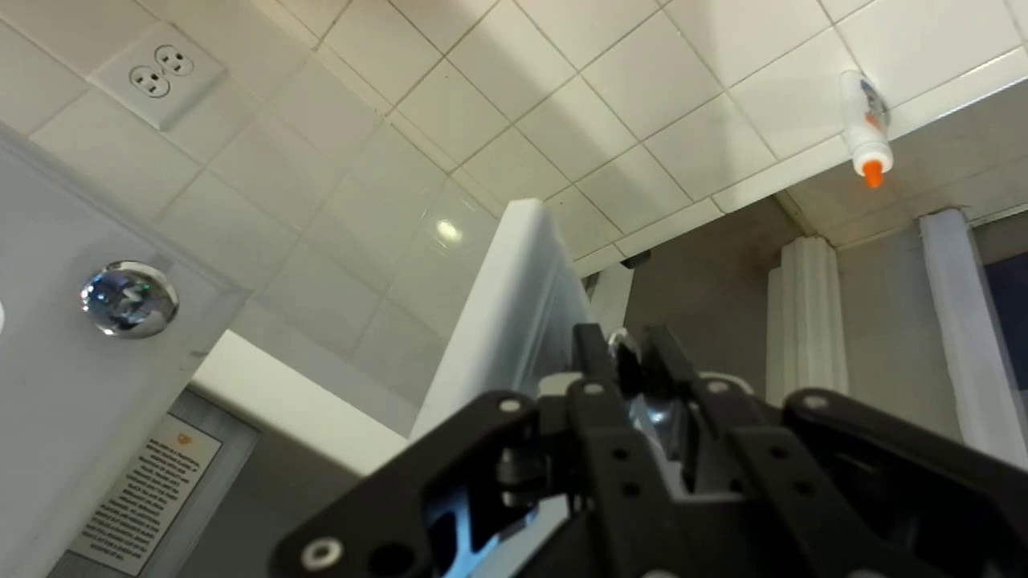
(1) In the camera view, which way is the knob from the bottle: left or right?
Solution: left
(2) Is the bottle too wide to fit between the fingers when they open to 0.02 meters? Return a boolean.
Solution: true
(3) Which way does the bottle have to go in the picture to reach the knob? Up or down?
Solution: down
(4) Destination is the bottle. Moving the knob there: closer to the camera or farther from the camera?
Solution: farther
